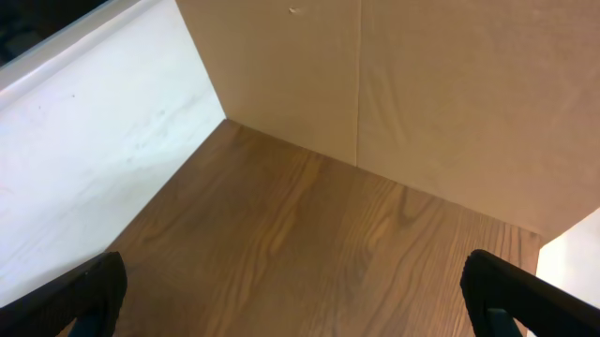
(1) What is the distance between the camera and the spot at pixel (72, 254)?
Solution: Roughly 63.1 cm from the viewpoint.
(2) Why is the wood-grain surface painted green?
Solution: It isn't green; the wood-grain surface is brown.
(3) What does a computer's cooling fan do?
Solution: It moves air to carry heat away from the computer's parts.
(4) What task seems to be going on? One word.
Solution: Unclear
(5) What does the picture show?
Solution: A tilted view of a brown wood-grain surface bordered by tan panels and white panels, with black gripper fingers at the lower corners.
